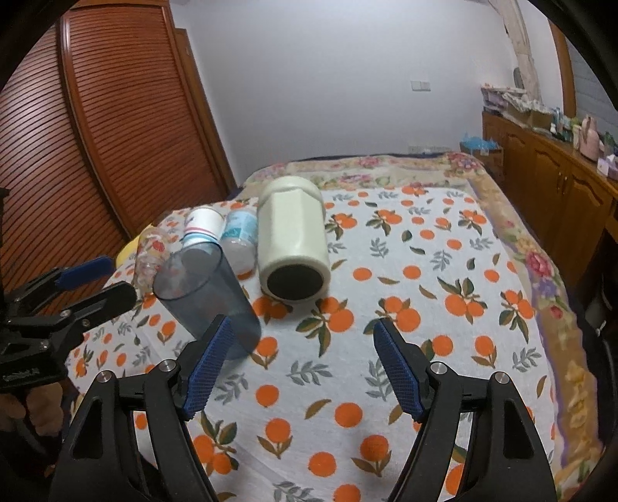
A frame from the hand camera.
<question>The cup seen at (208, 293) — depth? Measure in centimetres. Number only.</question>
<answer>15.9</answer>
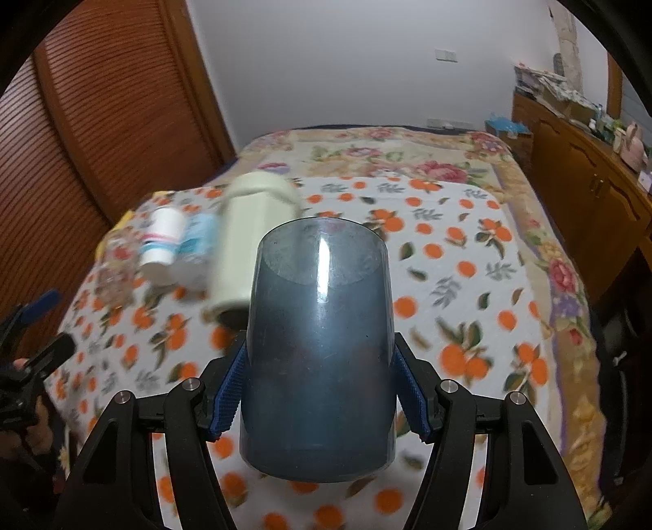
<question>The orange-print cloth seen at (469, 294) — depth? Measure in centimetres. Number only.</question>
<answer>20.6</answer>
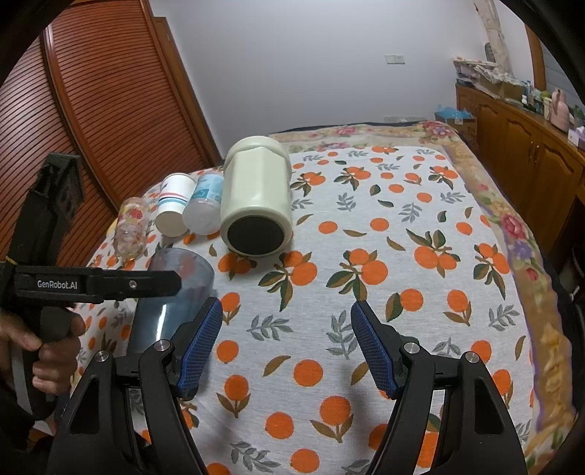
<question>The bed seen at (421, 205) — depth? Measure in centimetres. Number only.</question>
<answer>23.3</answer>
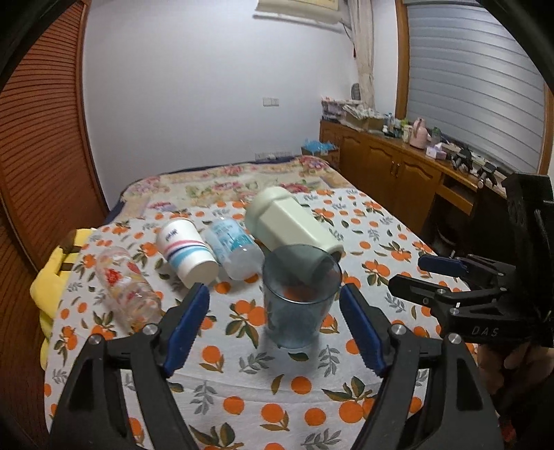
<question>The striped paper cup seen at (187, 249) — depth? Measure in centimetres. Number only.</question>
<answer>25.2</answer>
